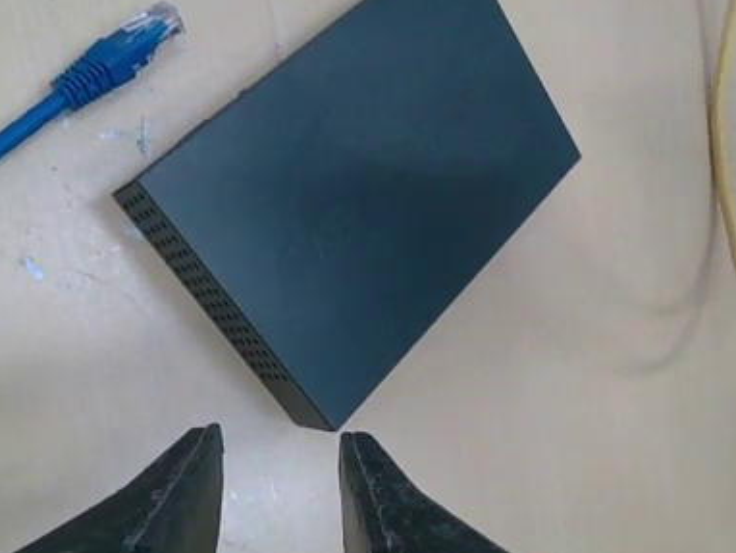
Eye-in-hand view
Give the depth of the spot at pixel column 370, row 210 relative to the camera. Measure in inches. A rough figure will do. 10 inches.
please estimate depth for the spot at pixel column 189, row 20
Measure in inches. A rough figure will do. 10 inches.
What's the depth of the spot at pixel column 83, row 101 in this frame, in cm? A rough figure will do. 22 centimetres.
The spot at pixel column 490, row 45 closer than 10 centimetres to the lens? No.
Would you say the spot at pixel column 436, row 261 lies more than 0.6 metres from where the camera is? No.
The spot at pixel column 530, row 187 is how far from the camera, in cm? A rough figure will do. 30 centimetres.
